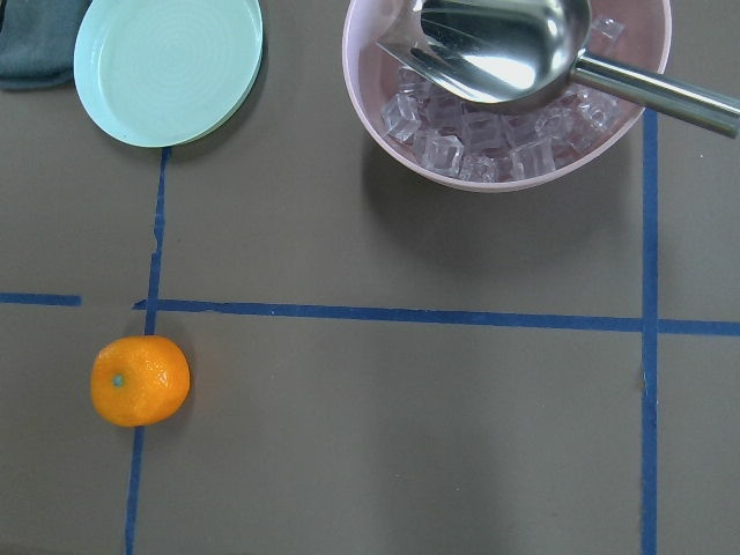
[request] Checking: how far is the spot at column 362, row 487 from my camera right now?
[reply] About 0.417 m.
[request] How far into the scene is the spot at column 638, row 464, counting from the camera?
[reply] Depth: 0.379 m.
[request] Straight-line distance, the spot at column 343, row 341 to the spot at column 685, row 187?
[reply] About 0.282 m.
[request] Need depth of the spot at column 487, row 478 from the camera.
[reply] Somewhere near 0.399 m.
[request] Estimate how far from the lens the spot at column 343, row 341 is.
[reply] Around 0.432 m.
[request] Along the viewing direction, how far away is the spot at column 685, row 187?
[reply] The camera is 0.392 m from the spot at column 685, row 187.
